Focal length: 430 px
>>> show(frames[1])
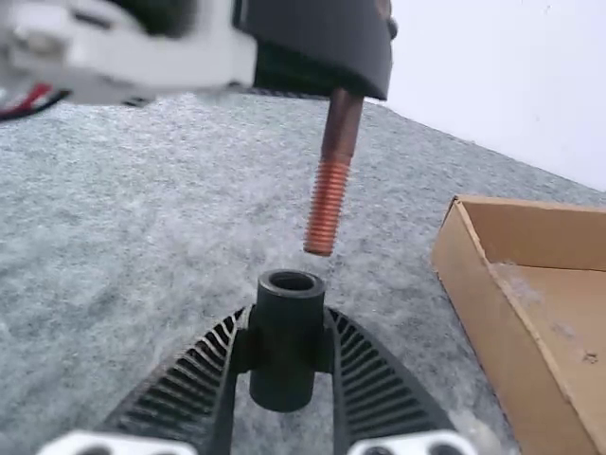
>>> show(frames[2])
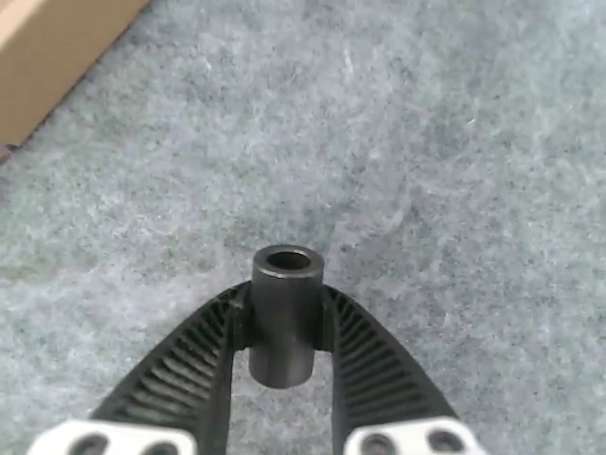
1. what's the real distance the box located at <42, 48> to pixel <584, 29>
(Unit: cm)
~17.9 cm
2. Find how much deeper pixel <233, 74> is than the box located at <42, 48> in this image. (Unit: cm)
~3.3 cm
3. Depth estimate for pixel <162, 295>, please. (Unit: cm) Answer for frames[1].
~19.2 cm
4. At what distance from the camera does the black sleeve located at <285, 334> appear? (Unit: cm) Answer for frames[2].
~11.5 cm
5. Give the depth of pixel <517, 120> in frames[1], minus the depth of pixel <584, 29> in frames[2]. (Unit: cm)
21.9 cm
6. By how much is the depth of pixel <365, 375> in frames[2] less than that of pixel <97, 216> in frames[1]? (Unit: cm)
14.0 cm
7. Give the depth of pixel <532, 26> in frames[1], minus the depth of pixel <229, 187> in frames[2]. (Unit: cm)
19.7 cm
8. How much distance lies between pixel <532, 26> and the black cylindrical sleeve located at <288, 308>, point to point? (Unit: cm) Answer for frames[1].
~34.7 cm
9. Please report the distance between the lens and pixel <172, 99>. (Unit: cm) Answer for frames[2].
~14.5 cm
